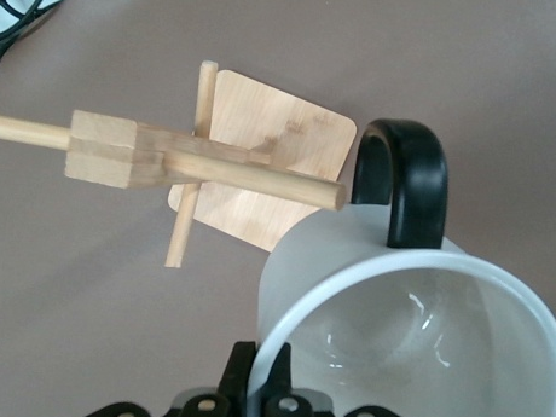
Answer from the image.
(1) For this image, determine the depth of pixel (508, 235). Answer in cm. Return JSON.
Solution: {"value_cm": 47.4}
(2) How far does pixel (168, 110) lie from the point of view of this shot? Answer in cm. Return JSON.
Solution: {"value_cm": 51.1}
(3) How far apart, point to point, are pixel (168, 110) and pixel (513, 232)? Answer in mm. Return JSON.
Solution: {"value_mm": 385}
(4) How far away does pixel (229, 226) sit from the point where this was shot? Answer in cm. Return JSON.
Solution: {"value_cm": 50.3}
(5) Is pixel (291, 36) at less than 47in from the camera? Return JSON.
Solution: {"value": true}
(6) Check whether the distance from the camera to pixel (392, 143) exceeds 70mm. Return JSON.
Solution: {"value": true}
